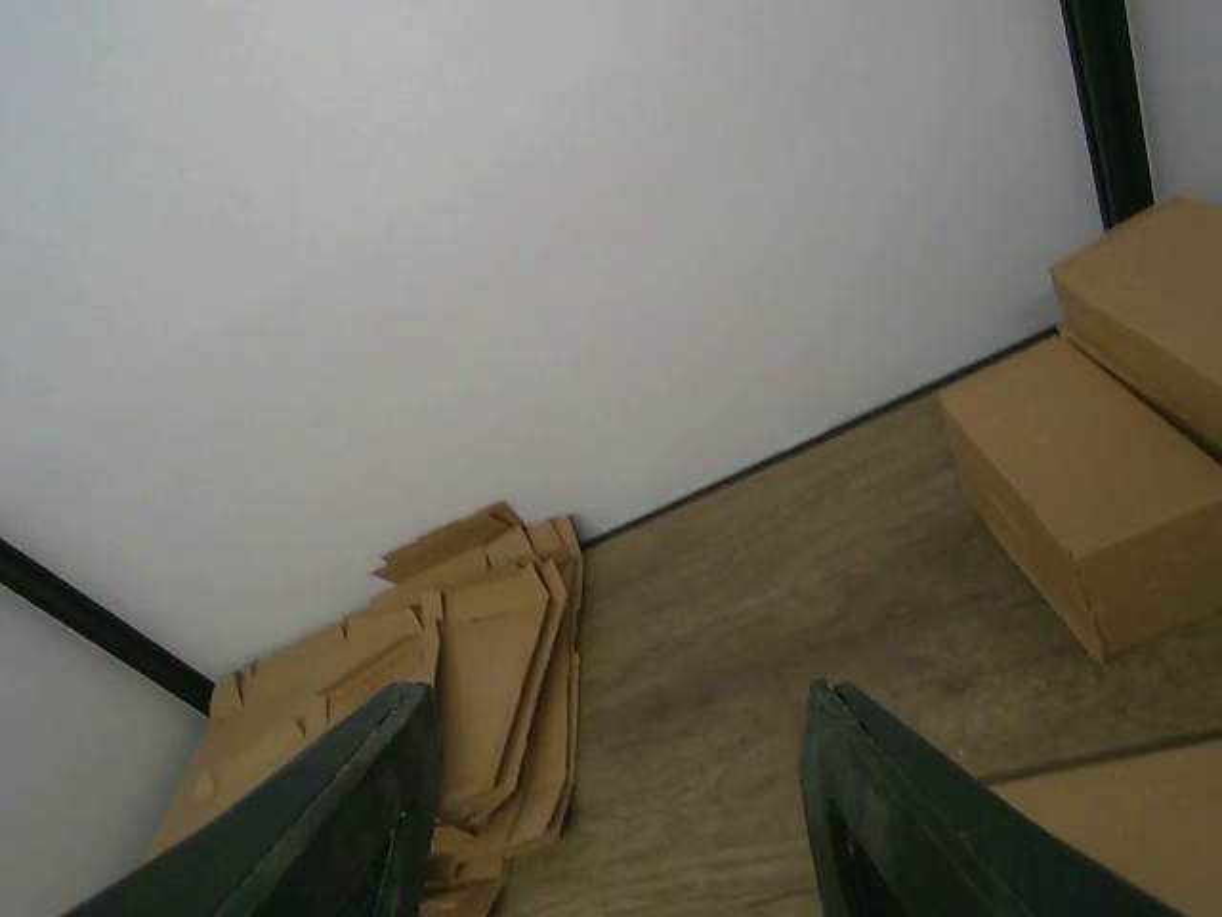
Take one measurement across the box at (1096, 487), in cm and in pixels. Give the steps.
True size ≈ 20.2 cm
Edges: (997, 363), (1199, 615)
Size in the image = √((1199 − 997)² + (615 − 363)²) = 323 px
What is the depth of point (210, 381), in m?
0.749
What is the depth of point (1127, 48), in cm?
56.0
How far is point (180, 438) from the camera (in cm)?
79.1
